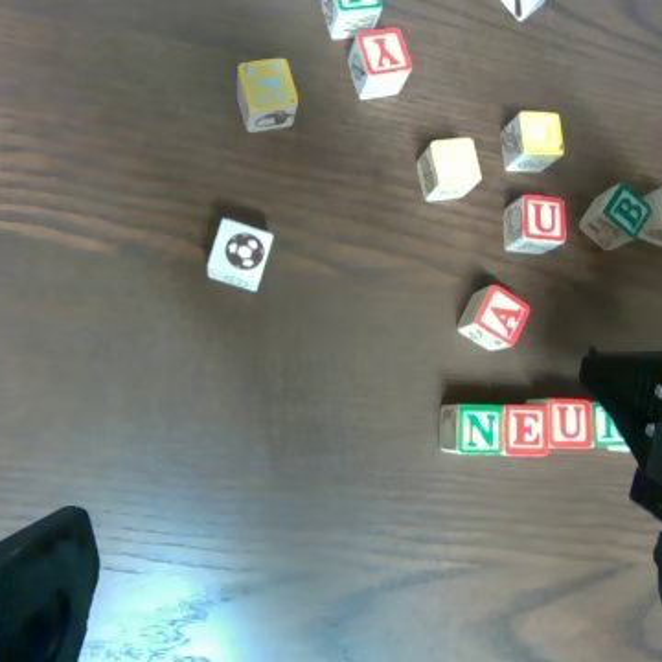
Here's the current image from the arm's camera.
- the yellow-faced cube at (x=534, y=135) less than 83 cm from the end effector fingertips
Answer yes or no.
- Yes.
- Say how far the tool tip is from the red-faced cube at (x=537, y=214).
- 33.3 cm.
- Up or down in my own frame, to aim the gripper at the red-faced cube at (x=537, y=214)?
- Down.
